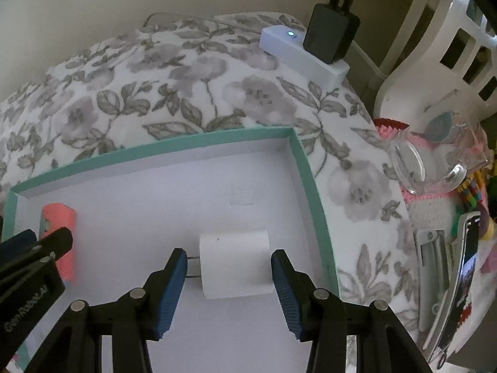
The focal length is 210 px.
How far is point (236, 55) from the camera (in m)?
0.22
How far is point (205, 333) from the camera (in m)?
0.13
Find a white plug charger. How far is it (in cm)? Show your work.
Position in the image: (234, 268)
Edges: (227, 232), (231, 298)
Span in pixels = sqrt((231 - 227)**2 + (298 - 232)**2) = 66 px
Real span ~ 4.0 cm
Depth = focal length * real span / span in pixels = 210 * 4.0 / 66 = 12.7 cm
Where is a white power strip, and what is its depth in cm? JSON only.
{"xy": [301, 52], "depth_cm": 19.1}
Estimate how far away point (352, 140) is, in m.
0.18
